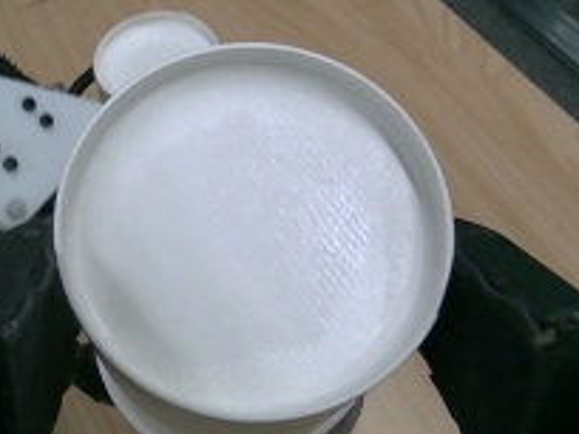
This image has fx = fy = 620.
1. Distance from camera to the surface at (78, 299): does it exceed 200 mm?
No
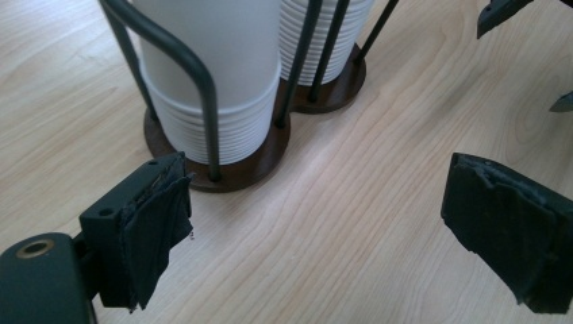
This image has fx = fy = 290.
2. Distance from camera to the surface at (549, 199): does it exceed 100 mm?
No
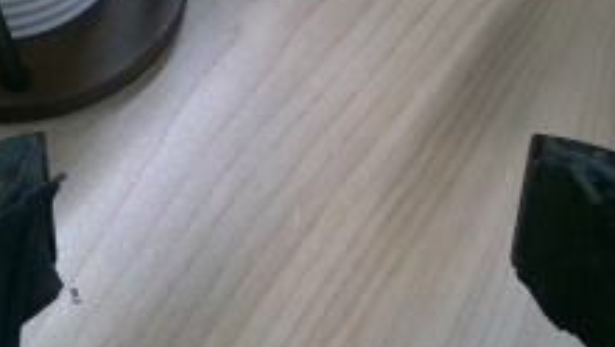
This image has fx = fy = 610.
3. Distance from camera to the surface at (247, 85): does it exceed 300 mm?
No
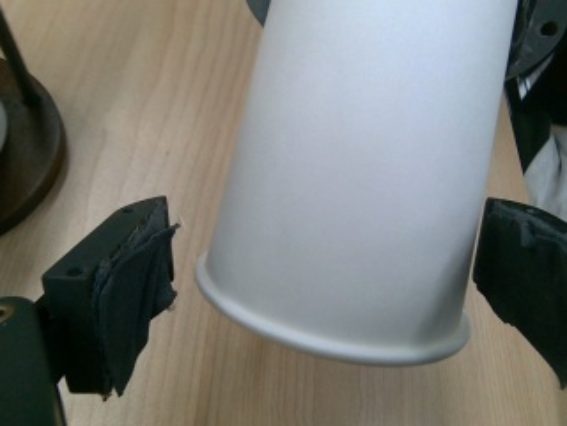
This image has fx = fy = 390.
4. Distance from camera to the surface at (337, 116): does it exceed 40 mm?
Yes
